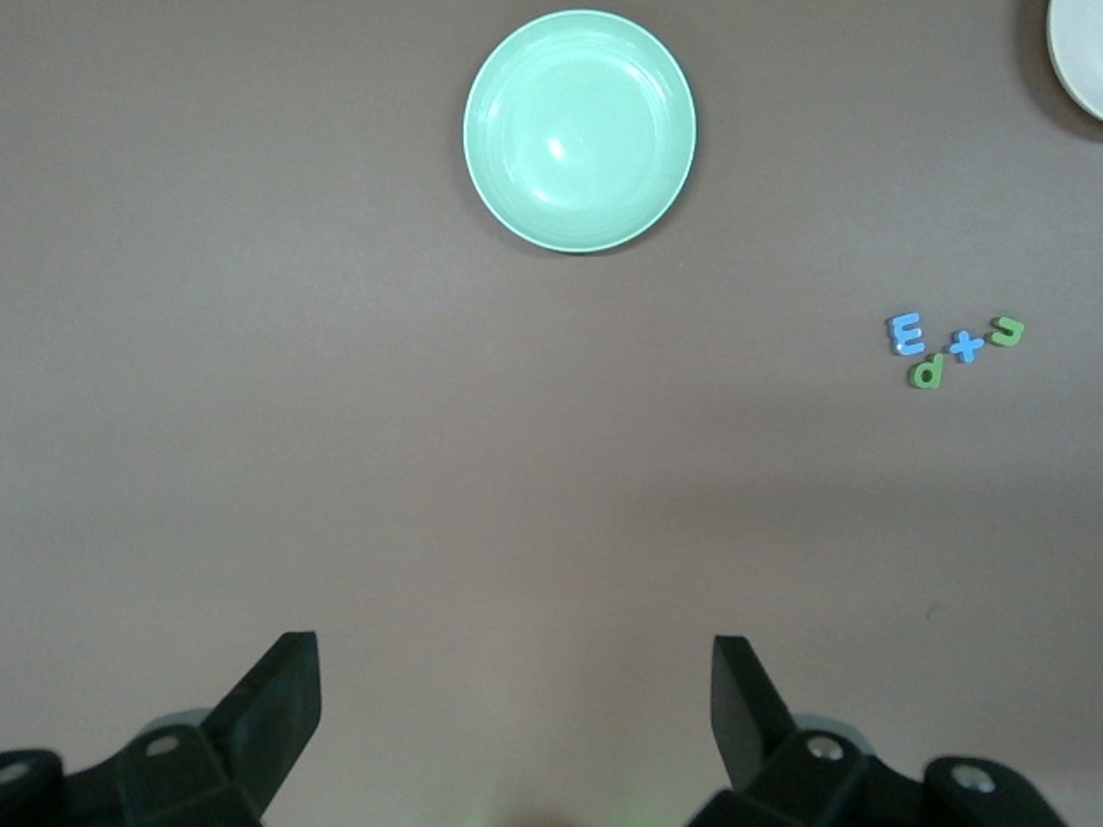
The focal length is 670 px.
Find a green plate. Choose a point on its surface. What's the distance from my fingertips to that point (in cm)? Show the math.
Where the fingertips would meet: pixel (515, 673), depth ≈ 16.4 cm
Green plate: pixel (579, 119), depth ≈ 59.1 cm
Forward = object depth - fingertip depth = 59.1 - 16.4 = 42.7 cm
Right of the fingertips ≈ 3.1 cm
Down from the fingertips ≈ -33.0 cm
Total distance = sqrt(forward^2 + right^2 + down^2) = sqrt(42.7^2 + 3.1^2 + (-33.0)^2) = 54.1 cm
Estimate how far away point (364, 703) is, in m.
0.683
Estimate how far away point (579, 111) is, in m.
0.590
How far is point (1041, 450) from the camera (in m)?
0.619
